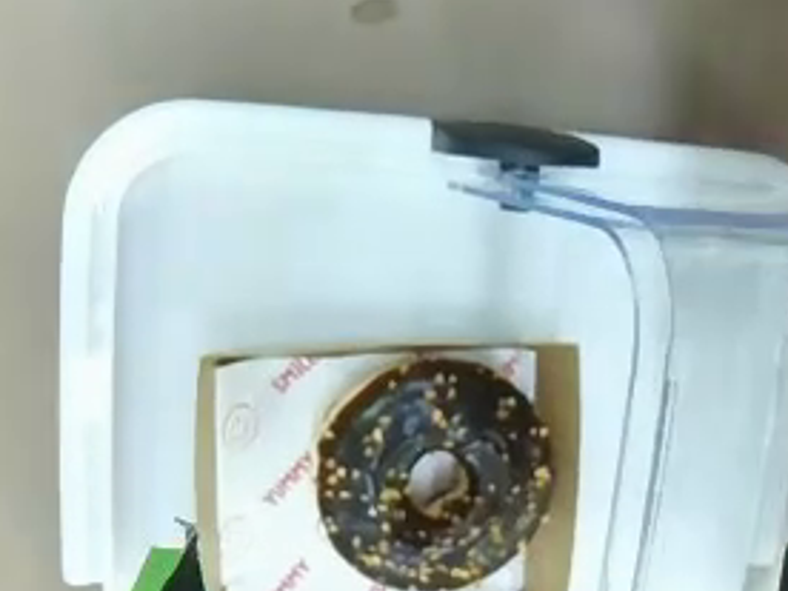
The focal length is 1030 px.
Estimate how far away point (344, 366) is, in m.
0.383
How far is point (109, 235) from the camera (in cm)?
34.0
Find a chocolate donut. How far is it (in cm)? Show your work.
Location: (429, 418)
Edge pixels: (318, 473), (549, 473)
Size in pixels = 549 - 318 = 231 px
True size ~ 8.9 cm
Distance = focal length * true size / size in pixels = 1030 * 8.9 / 231 = 39.7 cm
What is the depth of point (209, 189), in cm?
35.9
